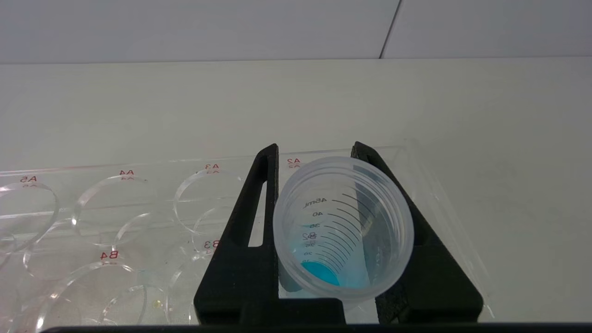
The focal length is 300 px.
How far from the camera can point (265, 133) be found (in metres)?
0.26

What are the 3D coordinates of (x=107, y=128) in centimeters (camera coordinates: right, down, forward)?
(-15.4, -3.0, 24.5)

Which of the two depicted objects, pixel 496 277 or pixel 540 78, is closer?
pixel 496 277

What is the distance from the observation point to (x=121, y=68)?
0.948 ft

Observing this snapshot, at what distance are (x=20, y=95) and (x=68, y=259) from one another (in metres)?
0.17

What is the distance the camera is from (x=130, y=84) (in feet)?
0.91

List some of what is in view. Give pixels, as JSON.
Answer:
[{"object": "clear plastic rack", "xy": [138, 208]}]

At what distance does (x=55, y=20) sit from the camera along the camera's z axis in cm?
25.2

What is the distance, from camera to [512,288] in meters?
0.20

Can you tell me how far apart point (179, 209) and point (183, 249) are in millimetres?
30

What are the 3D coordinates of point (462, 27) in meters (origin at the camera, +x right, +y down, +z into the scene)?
(0.191, -0.155, 0.333)

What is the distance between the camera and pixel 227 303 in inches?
2.53

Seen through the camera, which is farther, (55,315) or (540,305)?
(540,305)

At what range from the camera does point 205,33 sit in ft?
0.94

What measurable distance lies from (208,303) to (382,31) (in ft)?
1.08

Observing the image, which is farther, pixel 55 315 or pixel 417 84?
pixel 417 84

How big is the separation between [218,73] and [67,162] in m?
0.15

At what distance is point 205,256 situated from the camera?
0.609 feet
